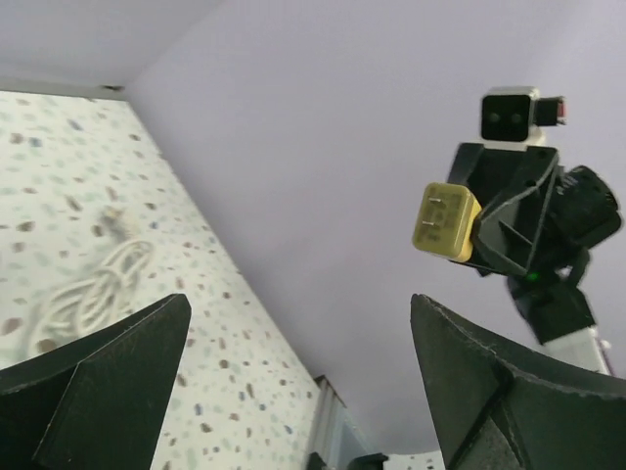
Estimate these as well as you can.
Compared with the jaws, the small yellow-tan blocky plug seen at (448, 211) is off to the right.
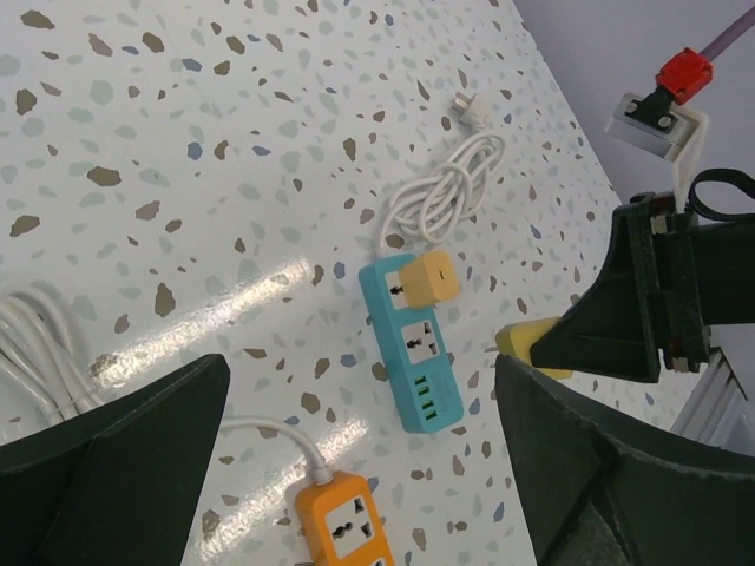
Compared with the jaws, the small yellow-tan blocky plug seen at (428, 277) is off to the right.
